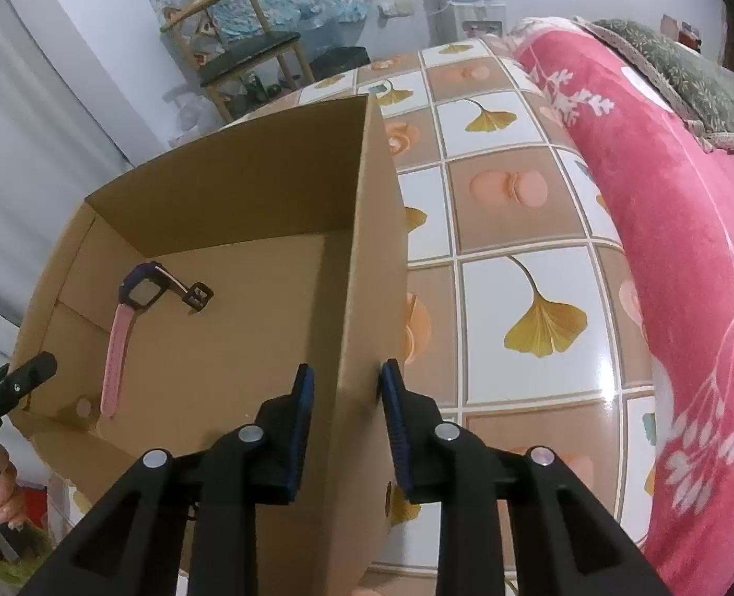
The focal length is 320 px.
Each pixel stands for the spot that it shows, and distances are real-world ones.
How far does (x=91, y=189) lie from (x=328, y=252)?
152.8cm

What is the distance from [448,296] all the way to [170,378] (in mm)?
225

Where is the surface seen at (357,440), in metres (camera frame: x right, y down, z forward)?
(-0.002, 0.044, 0.093)

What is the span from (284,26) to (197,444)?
5.564ft

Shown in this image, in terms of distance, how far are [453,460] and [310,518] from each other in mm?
127

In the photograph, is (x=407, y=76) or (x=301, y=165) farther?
(x=407, y=76)

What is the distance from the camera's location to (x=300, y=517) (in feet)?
0.483

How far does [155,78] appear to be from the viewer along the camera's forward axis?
1.072 m

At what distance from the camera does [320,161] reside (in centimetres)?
18.6

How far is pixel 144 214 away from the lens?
0.778ft

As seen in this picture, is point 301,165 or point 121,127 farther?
point 121,127

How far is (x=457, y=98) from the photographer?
0.931ft

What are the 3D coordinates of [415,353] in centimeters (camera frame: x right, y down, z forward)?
(3.0, 3.4, 19.4)

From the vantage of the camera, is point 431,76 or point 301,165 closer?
point 301,165

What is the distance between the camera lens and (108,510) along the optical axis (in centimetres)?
4.0

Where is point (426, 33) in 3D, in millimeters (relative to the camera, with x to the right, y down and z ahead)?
(341, -1362, 1227)

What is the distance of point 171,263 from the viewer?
0.284 m

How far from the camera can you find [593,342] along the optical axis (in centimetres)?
15.2

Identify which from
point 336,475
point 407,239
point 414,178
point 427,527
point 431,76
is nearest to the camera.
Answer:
point 336,475

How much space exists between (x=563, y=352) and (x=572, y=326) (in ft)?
0.054

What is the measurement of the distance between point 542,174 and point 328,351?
20.7cm

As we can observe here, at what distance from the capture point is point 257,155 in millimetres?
184

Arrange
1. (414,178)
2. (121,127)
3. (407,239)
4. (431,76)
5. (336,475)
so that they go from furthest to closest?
(121,127) → (431,76) → (414,178) → (407,239) → (336,475)
